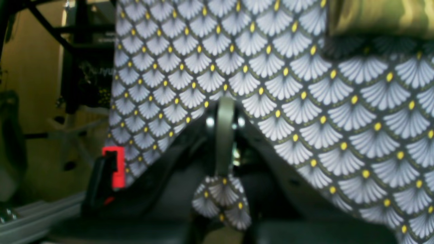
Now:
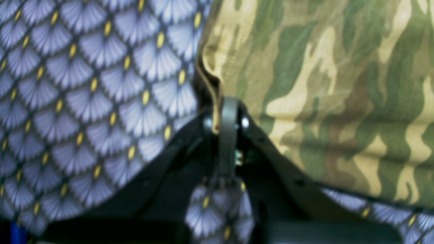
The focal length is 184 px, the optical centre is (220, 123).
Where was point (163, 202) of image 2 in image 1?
on the gripper
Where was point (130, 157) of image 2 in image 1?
hidden
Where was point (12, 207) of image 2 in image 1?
hidden
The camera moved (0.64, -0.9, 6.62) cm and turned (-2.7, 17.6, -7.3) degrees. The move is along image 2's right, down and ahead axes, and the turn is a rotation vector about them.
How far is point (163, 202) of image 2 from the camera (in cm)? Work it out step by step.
In image 1: it moves with the camera, so can't triangulate
Depth by eye ≈ 5.9 cm
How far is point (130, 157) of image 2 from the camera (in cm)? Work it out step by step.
In image 1: hidden, so can't triangulate
Depth by eye ≈ 12.7 cm
